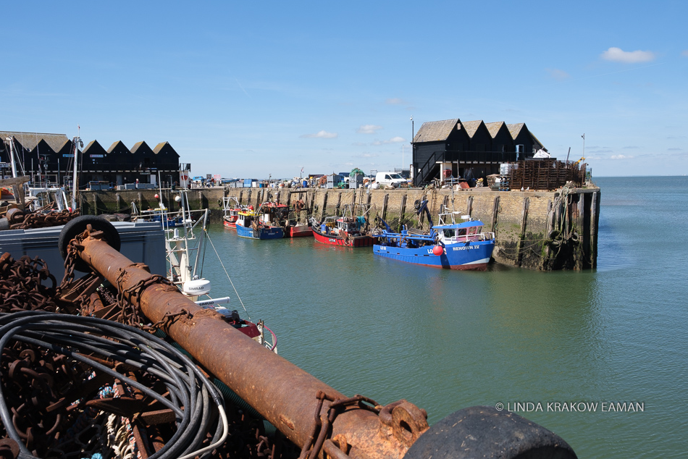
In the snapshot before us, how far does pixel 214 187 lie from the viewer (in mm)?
68359

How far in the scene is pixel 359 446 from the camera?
2341mm

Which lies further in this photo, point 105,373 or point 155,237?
point 155,237

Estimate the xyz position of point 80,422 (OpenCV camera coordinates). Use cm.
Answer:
(-219, 160, 396)

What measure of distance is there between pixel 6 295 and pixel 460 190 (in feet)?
118

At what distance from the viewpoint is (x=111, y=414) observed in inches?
162

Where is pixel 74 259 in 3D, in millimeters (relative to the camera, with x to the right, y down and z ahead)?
(-4158, 463, 7352)

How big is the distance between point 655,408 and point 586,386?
1657 millimetres

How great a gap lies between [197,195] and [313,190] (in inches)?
783

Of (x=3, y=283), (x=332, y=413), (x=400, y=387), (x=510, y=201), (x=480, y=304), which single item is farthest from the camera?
(x=510, y=201)

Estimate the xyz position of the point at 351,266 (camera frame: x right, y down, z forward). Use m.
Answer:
(0.50, 2.47, 31.94)

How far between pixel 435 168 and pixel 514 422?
167 feet

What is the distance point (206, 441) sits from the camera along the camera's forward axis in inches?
144

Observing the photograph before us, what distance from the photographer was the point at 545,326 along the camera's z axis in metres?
18.7

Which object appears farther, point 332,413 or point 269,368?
point 269,368

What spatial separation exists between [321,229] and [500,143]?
25.0 m

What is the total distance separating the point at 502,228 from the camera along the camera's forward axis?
3226 cm

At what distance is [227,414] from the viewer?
13.5 ft

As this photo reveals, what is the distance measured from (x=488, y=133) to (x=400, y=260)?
90.3 feet

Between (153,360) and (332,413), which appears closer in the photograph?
(332,413)

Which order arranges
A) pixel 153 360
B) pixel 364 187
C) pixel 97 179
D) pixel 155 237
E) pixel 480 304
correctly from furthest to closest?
pixel 97 179 > pixel 364 187 > pixel 480 304 > pixel 155 237 > pixel 153 360

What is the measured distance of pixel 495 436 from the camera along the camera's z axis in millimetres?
1817

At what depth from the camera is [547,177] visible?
107 feet
